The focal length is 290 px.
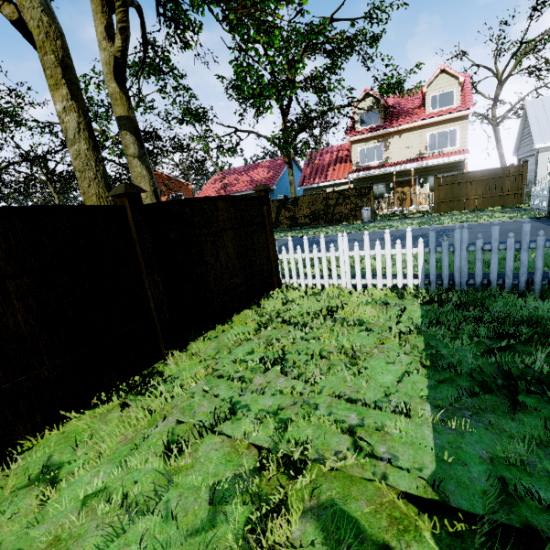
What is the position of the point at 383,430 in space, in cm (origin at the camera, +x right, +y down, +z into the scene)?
(84, 119, 222)

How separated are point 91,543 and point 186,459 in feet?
2.15

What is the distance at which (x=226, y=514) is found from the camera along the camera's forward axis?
68.4 inches

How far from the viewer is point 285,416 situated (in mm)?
2521

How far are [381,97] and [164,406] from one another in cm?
2531

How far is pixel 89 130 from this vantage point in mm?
4902

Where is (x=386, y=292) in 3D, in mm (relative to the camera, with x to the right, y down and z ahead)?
(2089, 326, 5433)

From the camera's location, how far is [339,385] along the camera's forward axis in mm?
2848

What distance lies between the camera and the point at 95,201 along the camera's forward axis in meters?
5.03

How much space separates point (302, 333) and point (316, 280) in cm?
236

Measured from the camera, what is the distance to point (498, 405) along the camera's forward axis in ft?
7.41

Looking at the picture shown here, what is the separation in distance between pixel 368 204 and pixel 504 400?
64.8 feet

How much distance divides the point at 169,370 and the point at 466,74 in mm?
29346

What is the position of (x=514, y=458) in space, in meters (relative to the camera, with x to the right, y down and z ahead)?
(1.55, 1.18, 1.85)

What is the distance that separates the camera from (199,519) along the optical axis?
177 centimetres

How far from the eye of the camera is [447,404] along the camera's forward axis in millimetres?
2391

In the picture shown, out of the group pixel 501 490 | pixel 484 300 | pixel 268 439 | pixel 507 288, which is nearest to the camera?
pixel 501 490

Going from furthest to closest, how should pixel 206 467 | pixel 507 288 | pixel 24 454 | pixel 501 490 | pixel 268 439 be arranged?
pixel 507 288, pixel 24 454, pixel 268 439, pixel 206 467, pixel 501 490

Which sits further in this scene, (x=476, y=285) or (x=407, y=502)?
(x=476, y=285)

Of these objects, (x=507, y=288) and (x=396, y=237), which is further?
(x=396, y=237)

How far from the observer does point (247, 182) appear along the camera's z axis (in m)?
30.7

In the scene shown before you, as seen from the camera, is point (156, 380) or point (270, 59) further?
point (270, 59)

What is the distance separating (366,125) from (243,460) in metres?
25.6
